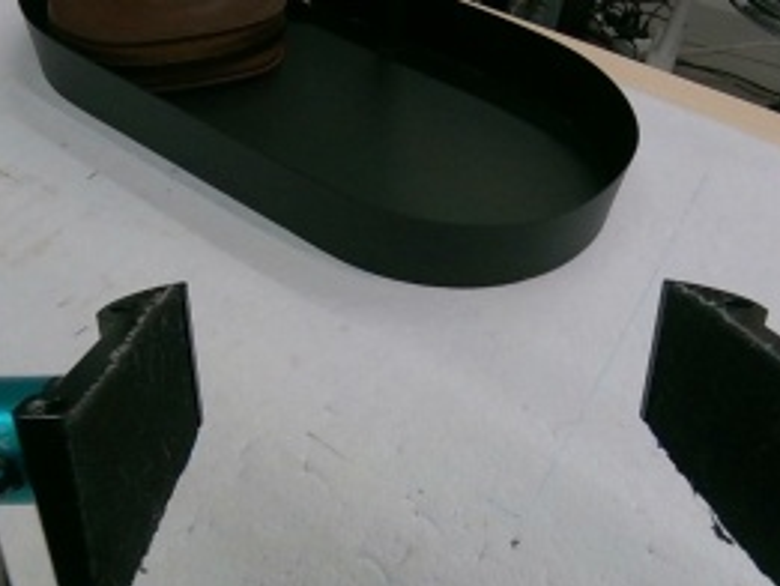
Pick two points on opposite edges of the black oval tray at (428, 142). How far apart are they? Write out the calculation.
Actual size ~ 20.2 cm
Edges: (144, 143), (635, 143)
Size in pixels = 635 - 144 = 491 px
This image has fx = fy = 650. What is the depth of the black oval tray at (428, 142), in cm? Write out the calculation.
Distance from the camera = focal length * actual size / size in pixels = 650 * 20.2 / 491 = 26.7 cm
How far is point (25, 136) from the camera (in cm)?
27.4
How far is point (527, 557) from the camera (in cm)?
17.5
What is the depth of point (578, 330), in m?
0.228
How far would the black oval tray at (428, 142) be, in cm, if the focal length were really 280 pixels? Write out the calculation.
Distance from the camera = focal length * actual size / size in pixels = 280 * 20.2 / 491 = 11.5 cm
